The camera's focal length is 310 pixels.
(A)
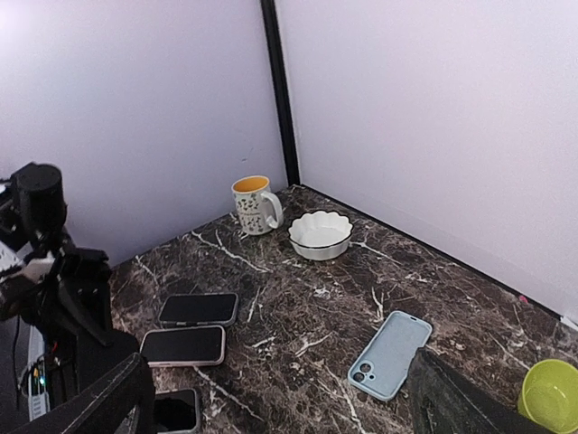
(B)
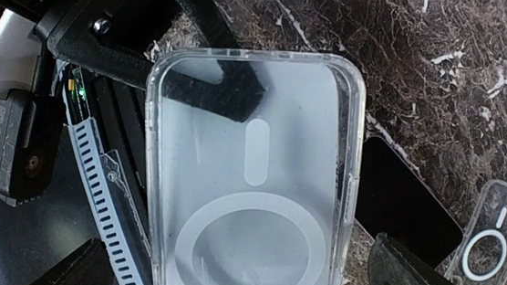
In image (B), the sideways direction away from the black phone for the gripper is left.
